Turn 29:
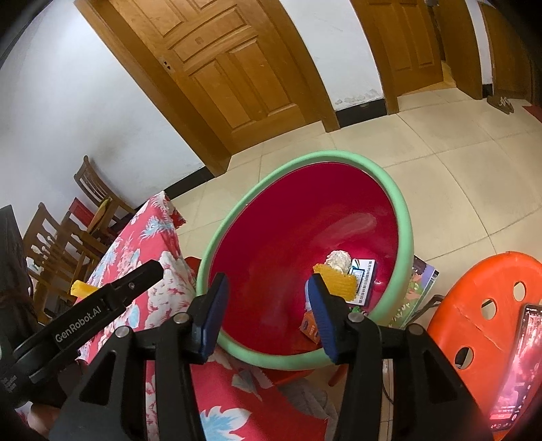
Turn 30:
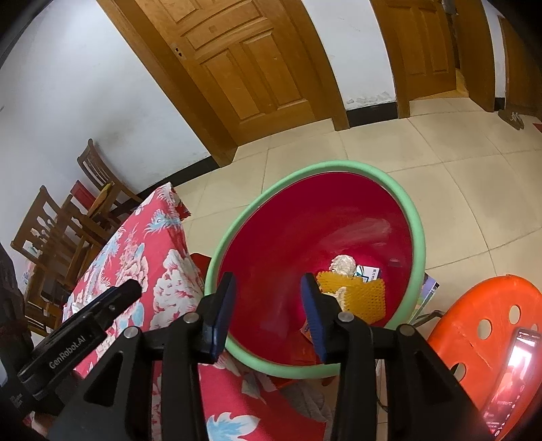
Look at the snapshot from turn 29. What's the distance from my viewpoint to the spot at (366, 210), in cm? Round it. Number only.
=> 27
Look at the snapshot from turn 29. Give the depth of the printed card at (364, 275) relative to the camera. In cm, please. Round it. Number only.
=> 35
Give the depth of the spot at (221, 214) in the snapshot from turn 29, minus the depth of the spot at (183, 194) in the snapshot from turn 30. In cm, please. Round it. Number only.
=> -33
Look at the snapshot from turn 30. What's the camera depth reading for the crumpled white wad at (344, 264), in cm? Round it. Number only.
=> 38
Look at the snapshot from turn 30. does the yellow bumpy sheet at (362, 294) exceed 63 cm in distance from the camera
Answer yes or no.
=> no
